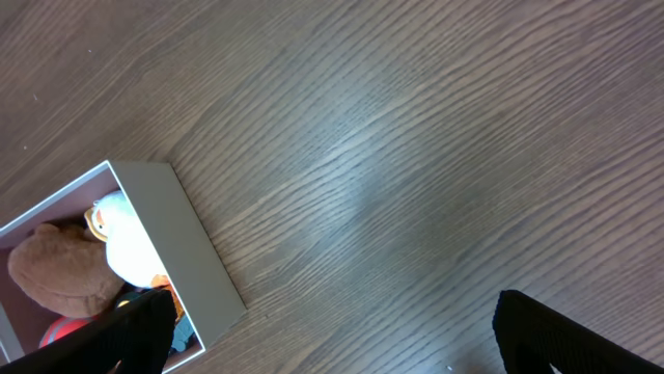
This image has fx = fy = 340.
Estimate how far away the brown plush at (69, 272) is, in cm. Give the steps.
Physical size ~ 10.4 cm
Opposite edges: (24, 240), (111, 302)
Apparent size = sqrt((111 - 24)**2 + (302 - 240)**2) = 107 px
Distance from the camera = focal length * physical size / apparent size = 340 * 10.4 / 107 = 33.0 cm
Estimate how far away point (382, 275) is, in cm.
35.1
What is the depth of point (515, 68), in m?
0.325
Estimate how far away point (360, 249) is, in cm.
35.4
